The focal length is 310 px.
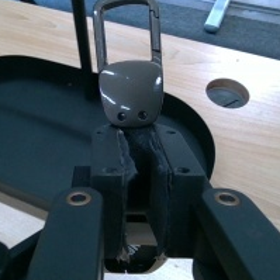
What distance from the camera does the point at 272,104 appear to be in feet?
1.191

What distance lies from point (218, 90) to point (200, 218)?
13.23 inches

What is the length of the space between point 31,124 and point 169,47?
0.704 feet

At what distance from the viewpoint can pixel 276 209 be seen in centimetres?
28.7

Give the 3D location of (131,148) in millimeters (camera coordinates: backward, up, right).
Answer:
(-103, -3, -3)

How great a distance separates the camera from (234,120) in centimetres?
34.5

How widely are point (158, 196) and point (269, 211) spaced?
9.05 inches

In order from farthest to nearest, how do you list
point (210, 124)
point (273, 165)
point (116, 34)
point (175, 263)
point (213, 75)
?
point (116, 34) > point (213, 75) > point (210, 124) > point (273, 165) > point (175, 263)

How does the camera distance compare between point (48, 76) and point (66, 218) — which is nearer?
point (66, 218)

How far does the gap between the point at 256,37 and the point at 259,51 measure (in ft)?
0.353

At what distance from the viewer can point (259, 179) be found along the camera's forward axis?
30.4 centimetres

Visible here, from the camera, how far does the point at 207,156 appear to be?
0.981ft

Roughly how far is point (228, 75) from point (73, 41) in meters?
0.212

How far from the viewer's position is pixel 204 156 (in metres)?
0.307

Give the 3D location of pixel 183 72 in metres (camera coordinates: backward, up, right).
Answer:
(-0.389, 0.085, 0.054)

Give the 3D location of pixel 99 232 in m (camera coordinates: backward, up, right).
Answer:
(-0.061, -0.018, -0.008)

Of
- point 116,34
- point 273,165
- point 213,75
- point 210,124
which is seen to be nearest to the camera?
point 273,165

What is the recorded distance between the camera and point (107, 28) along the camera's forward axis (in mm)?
439

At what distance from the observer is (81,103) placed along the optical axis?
13.57 inches

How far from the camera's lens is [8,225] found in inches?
10.21

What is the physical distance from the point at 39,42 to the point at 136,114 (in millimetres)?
355

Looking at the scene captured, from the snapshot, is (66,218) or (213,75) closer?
(66,218)

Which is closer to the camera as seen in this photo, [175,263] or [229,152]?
[175,263]
